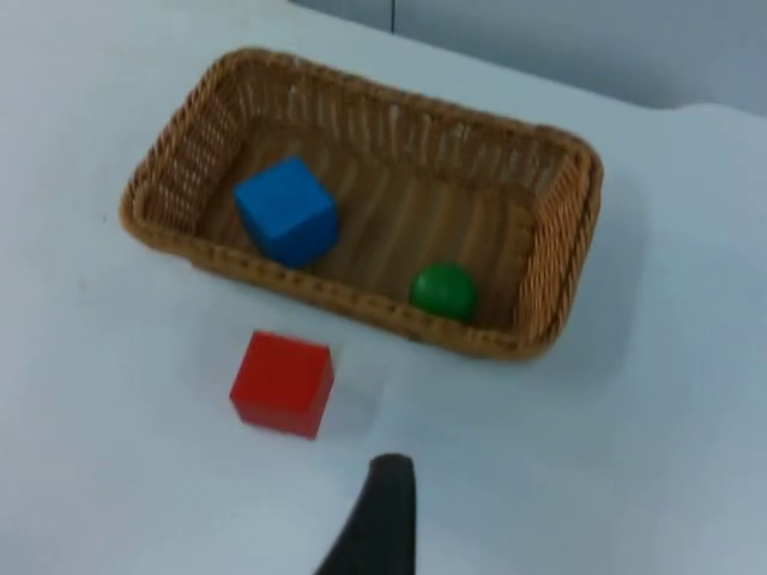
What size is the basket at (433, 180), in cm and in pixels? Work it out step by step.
Physical size ≈ 29.5 cm
Edges: (156, 142), (582, 261)
Apparent size = sqrt((582 - 156)^2 + (261 - 142)^2) = 442 px
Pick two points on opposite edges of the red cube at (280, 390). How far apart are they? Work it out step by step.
Physical size ≈ 5.8 cm
Edges: (271, 427), (293, 339)
Apparent size = sqrt((293 - 271)^2 + (427 - 339)^2) = 91 px
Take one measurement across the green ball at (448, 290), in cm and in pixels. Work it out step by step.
Physical size ≈ 4.2 cm
Edges: (413, 281), (476, 297)
Apparent size = sqrt((476 - 413)^2 + (297 - 281)^2) = 65 px
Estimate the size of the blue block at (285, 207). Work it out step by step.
Physical size ≈ 6.8 cm
Edges: (264, 172), (314, 257)
Apparent size = sqrt((314 - 264)^2 + (257 - 172)^2) = 99 px
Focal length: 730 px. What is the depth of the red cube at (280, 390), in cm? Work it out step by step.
Distance = focal length * physical size / apparent size = 730 * 5.8 / 91 = 46.5 cm
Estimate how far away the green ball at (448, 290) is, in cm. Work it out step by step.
Distance = focal length * physical size / apparent size = 730 * 4.2 / 65 = 47.2 cm
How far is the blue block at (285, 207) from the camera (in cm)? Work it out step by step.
Distance = focal length * physical size / apparent size = 730 * 6.8 / 99 = 50.1 cm
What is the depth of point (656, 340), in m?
0.509
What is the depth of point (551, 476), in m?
0.461
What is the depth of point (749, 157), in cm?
59.0
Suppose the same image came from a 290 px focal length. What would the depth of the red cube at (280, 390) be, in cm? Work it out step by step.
Distance = focal length * physical size / apparent size = 290 * 5.8 / 91 = 18.5 cm
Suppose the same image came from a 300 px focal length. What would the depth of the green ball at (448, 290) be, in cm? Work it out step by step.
Distance = focal length * physical size / apparent size = 300 * 4.2 / 65 = 19.4 cm
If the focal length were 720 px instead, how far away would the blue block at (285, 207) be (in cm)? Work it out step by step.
Distance = focal length * physical size / apparent size = 720 * 6.8 / 99 = 49.5 cm
